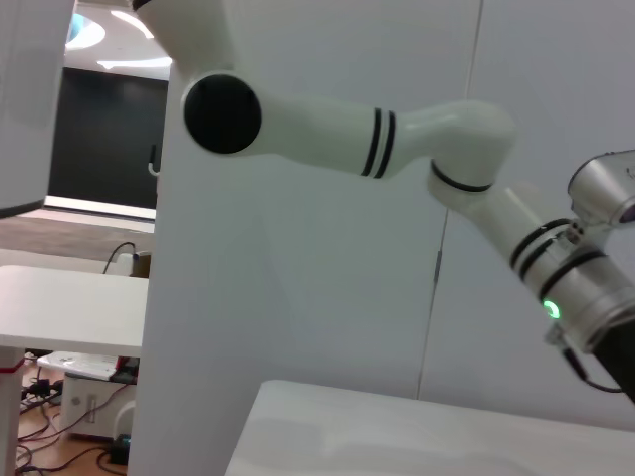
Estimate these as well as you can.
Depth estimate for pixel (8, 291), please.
Approximately 129.9 centimetres.
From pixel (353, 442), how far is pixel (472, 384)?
About 28.2 centimetres, straight-line.
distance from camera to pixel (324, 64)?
Somewhere near 80.5 centimetres.
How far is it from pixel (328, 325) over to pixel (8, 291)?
Roughly 80.1 centimetres.
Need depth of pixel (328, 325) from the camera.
I'd estimate 85.3 centimetres.
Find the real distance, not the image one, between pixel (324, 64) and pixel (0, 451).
Just about 102.3 centimetres.
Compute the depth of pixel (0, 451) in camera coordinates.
Depth: 124.2 centimetres.
